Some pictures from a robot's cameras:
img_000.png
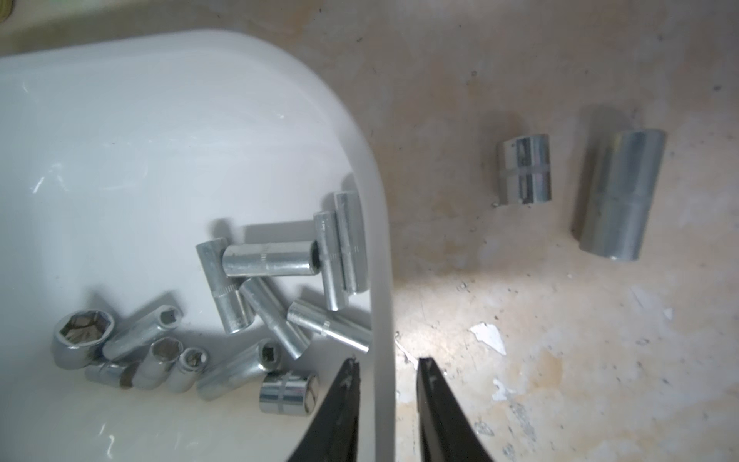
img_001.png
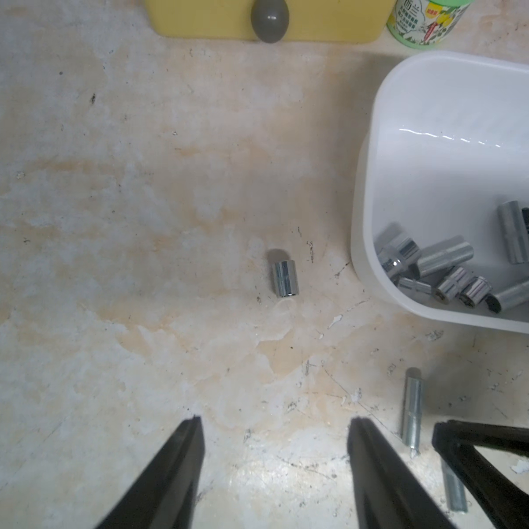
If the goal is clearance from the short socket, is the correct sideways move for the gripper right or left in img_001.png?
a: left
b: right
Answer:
a
